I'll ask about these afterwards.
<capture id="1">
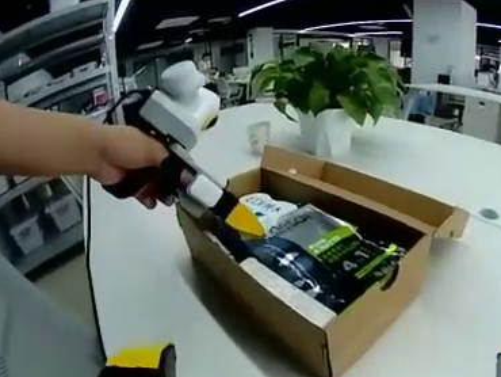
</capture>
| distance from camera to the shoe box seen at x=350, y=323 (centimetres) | 18 |
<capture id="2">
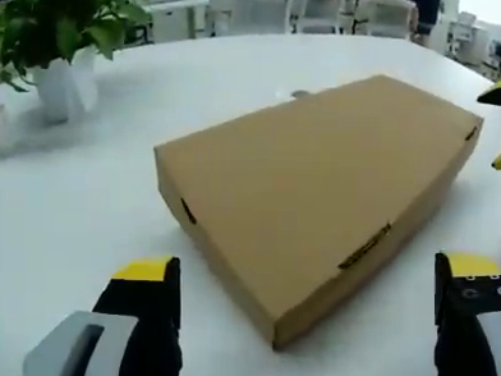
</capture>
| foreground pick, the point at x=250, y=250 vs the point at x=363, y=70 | point at x=250, y=250 |
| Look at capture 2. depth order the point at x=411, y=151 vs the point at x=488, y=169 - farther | point at x=488, y=169 |
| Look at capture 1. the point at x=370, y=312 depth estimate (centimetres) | 20 |
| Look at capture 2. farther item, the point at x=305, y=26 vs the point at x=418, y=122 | point at x=305, y=26 |
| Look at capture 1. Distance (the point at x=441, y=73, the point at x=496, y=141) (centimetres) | 262 |
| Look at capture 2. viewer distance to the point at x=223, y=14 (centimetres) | 199 |
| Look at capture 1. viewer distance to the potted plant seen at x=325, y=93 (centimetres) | 59 |
